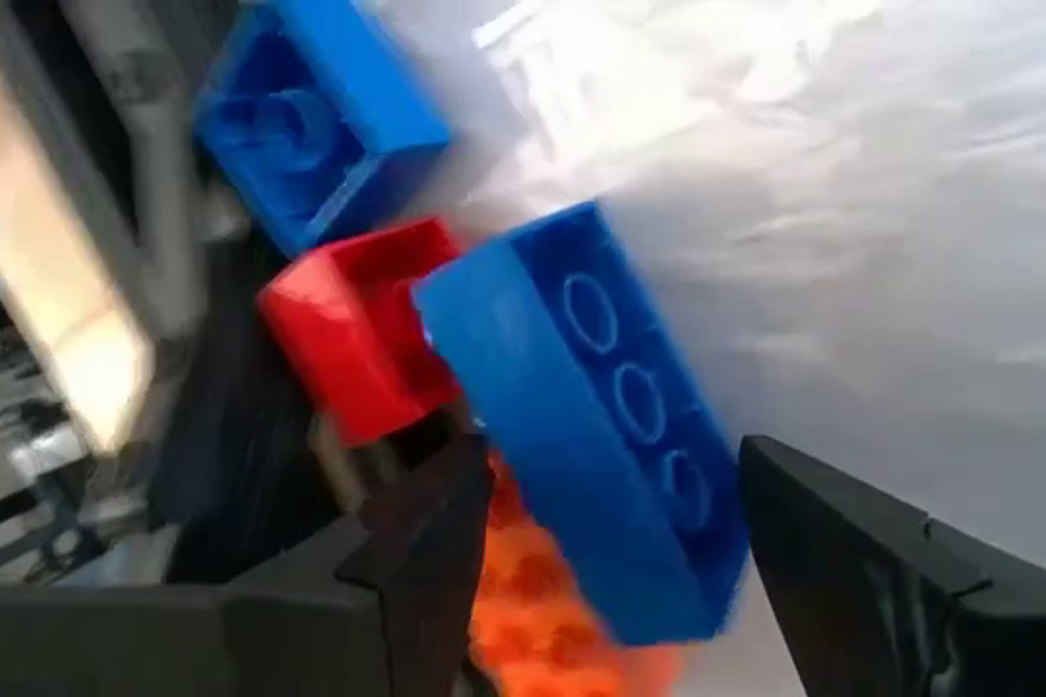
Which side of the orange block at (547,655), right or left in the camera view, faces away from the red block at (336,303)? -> right
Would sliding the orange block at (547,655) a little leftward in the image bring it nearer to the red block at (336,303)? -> yes
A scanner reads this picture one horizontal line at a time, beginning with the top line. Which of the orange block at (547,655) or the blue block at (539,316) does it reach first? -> the blue block
